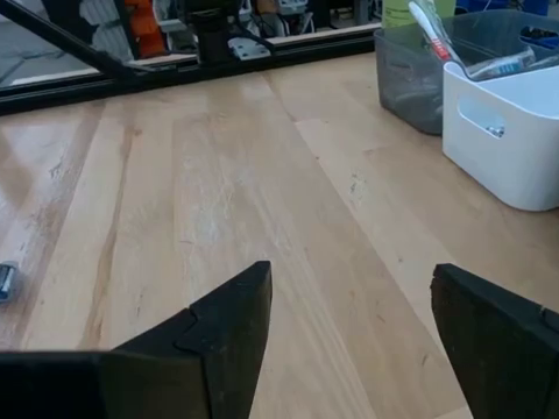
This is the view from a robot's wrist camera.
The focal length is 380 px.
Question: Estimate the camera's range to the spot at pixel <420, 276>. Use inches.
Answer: Looks like 9.6 in.

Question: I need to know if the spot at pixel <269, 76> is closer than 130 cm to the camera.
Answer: yes

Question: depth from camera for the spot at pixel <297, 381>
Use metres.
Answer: It's roughly 0.200 m from the lens.

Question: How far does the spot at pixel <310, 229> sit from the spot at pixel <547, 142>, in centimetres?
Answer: About 17.5 cm.

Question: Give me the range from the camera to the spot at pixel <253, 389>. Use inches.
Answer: About 3.5 in.

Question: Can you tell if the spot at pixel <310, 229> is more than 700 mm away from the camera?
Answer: no

